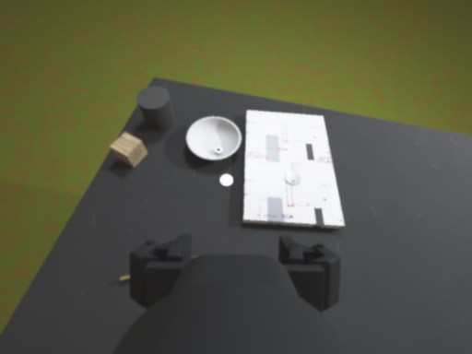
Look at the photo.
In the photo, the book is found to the right of the gripper.
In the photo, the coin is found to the left of the gripper.
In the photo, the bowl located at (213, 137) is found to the left of the gripper.
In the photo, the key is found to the right of the gripper.
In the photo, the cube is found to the left of the gripper.
